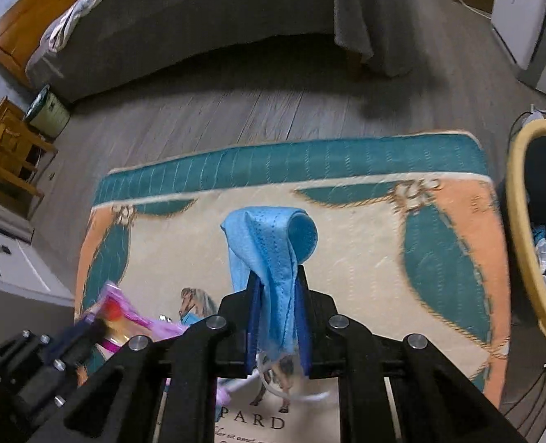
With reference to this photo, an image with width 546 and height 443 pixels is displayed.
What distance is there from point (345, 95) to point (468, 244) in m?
0.502

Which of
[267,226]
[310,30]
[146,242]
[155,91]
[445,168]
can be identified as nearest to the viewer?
[267,226]

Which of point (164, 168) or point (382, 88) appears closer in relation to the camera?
point (164, 168)

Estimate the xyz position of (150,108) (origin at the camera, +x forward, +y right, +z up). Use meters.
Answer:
(0.754, -0.435, 0.395)

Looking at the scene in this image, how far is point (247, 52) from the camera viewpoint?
28.16 inches

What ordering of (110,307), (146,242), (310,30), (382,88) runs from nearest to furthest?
(110,307) → (146,242) → (310,30) → (382,88)

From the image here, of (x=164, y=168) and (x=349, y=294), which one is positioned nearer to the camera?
(x=349, y=294)

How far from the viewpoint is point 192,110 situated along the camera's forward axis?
676mm

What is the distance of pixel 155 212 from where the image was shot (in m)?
0.270

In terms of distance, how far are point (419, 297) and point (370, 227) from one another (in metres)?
0.073

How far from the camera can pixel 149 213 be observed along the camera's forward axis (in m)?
0.272

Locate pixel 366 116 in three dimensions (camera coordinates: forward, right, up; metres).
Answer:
(0.512, 0.213, 0.238)

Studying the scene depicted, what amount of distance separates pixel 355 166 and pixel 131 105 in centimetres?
96.5

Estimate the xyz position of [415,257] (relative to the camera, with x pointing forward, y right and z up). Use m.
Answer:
(0.181, 0.116, -0.030)

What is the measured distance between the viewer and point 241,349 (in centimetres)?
7.0

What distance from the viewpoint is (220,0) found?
41.4cm

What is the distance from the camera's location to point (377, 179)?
0.207 meters

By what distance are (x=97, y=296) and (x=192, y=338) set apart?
0.942 feet

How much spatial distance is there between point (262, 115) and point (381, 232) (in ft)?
1.611

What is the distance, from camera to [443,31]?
1.821 feet

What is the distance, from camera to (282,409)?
0.173 m

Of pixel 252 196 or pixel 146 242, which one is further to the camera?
pixel 146 242

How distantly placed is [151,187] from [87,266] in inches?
6.15
